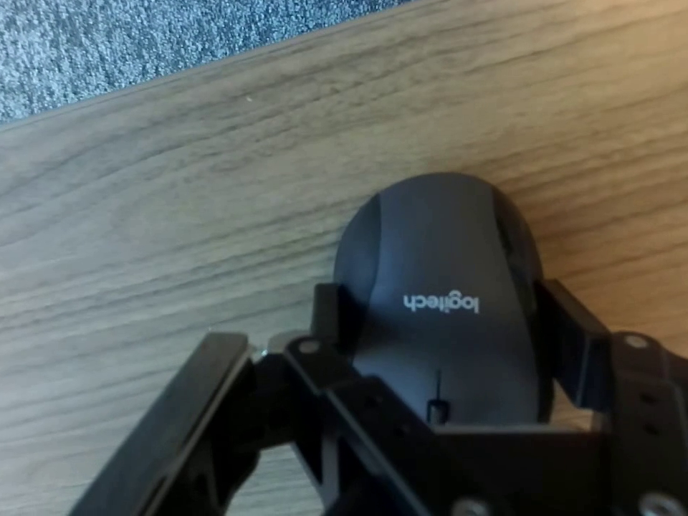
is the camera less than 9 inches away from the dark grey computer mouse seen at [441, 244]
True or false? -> True.
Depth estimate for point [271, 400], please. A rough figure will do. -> 4 inches.
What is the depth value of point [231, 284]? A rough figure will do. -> 8 inches.
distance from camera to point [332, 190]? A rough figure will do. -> 7 inches.
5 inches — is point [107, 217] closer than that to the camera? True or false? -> False.
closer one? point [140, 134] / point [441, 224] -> Point [441, 224].
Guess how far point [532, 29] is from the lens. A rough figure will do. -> 6 inches.
